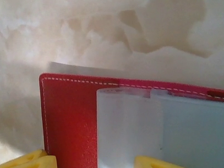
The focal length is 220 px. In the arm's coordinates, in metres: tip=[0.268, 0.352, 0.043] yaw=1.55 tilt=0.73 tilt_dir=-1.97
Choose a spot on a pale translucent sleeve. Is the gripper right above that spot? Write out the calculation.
Pale translucent sleeve: pixel (119, 131)
Where the gripper would land: (134, 139)
Gap right in the image ≈ -0.010 m
Gap up in the image ≈ 0.002 m
Image right, in the arm's axes = (cos(yaw), sin(yaw)) = (cos(1.55), sin(1.55)) = (0.021, 1.000)
Image up, in the arm's axes = (-sin(yaw), cos(yaw)) = (-1.000, 0.021)
Move = gap right × image right + gap up × image up = -0.010 × (0.021, 1.000) + 0.002 × (-1.000, 0.021) = (-0.002, -0.010) m
New position = tip + move = (0.268, 0.352) + (-0.002, -0.010) = (0.266, 0.342) m
Distance to move = √((-0.002)² + (-0.010)²) = 0.010 m
Lined up (within 0.02 m)? 0.010 < 0.02, so yes
